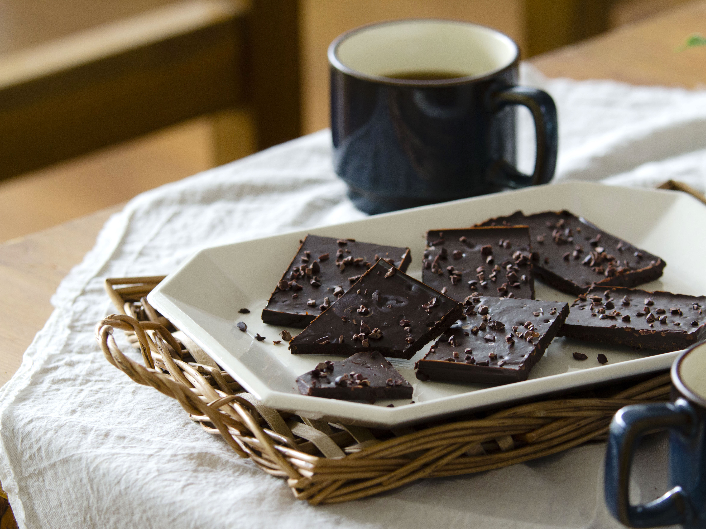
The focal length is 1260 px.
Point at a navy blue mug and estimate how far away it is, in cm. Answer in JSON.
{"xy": [431, 113], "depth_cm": 59.2}
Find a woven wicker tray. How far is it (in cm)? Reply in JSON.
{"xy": [357, 447], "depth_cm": 45.0}
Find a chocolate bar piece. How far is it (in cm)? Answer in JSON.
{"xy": [582, 252], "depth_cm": 55.9}
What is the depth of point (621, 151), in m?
0.713
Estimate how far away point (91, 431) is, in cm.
47.6
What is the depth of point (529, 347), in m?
0.479
